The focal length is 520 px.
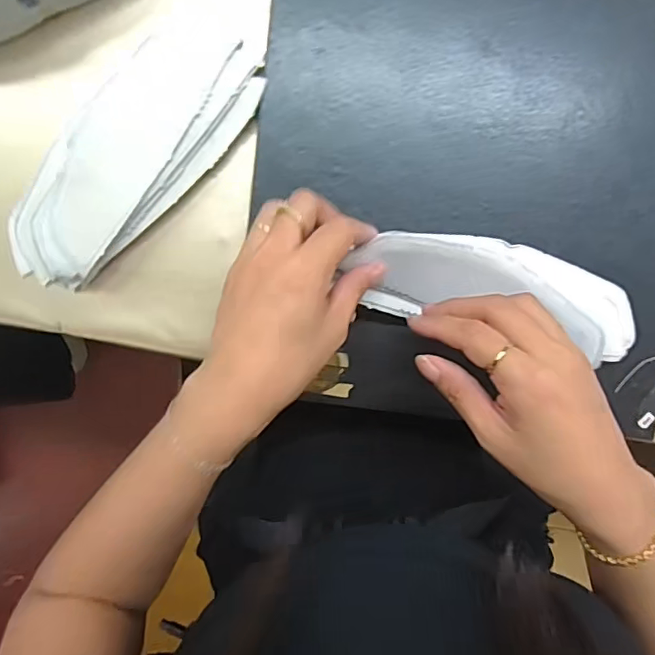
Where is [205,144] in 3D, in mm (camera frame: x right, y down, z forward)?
(-86, -128, 365)

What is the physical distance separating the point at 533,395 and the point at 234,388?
0.151m

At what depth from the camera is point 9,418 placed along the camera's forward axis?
3.816ft

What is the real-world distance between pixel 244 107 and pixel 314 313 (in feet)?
0.598

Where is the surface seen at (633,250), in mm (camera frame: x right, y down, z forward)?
(213, -54, 371)

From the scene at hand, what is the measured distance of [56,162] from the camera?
35.9cm

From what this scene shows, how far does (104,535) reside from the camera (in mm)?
307

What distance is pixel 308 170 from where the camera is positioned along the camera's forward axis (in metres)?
0.364

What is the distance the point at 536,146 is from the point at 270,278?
0.727 ft

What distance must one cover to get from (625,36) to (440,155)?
14.4cm

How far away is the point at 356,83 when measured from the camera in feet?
1.165

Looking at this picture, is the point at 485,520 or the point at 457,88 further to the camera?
the point at 485,520

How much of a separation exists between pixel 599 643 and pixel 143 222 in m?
0.357

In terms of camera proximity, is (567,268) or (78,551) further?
(567,268)

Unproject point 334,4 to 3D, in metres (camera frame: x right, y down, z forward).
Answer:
(0.004, -0.214, 0.351)

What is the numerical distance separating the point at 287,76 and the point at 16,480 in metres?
1.250

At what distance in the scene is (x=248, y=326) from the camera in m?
0.267

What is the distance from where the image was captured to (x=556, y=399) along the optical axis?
261 mm

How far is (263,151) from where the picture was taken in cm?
36.5

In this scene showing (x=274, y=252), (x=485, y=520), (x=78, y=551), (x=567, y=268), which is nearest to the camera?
(x=274, y=252)

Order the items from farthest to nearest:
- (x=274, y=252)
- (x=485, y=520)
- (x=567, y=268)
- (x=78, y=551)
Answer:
(x=485, y=520)
(x=567, y=268)
(x=78, y=551)
(x=274, y=252)

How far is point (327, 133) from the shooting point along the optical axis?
36.0 centimetres
